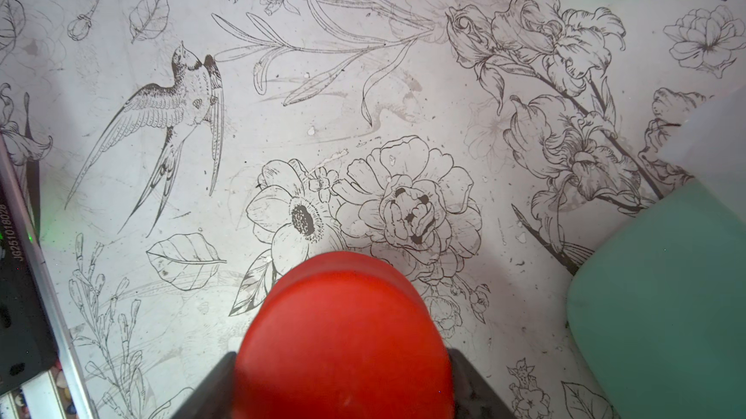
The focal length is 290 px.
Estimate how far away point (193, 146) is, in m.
0.230
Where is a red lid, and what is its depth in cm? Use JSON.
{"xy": [344, 370], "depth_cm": 7.9}
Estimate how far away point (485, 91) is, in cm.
23.3
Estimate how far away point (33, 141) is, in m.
0.233
